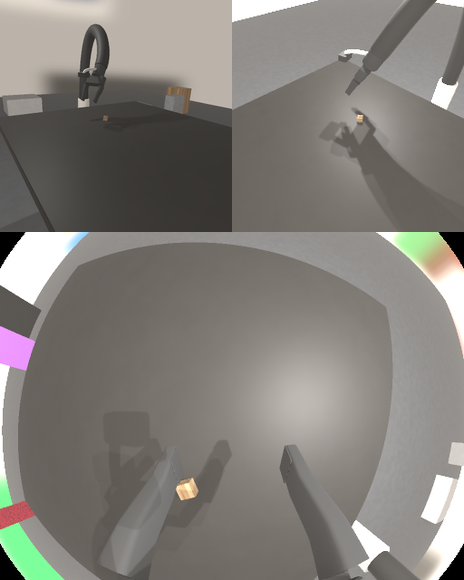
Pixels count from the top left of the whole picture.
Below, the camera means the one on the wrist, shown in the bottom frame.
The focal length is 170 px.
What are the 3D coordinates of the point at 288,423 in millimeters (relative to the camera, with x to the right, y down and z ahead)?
(79, 25, 224)

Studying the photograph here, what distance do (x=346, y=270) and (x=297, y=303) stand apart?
1639 mm

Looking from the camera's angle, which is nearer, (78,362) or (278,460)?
(278,460)

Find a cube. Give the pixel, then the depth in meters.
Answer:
(186,488), 0.199 meters

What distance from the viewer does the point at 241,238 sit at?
0.991m

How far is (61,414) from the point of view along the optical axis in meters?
0.235

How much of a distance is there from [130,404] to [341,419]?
331 millimetres

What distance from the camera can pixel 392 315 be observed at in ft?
2.986

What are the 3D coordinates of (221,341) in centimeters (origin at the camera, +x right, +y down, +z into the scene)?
(-1.5, -9.4, 23.4)

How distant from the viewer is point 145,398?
231 mm

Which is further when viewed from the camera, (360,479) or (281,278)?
(281,278)

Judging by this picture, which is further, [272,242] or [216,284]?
[272,242]

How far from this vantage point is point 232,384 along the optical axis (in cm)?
23.0

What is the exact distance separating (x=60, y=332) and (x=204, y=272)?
42.0 centimetres

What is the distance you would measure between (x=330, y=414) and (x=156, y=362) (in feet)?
0.902

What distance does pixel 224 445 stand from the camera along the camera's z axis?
224mm

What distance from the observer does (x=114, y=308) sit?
0.247 meters

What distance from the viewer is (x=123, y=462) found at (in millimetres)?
225
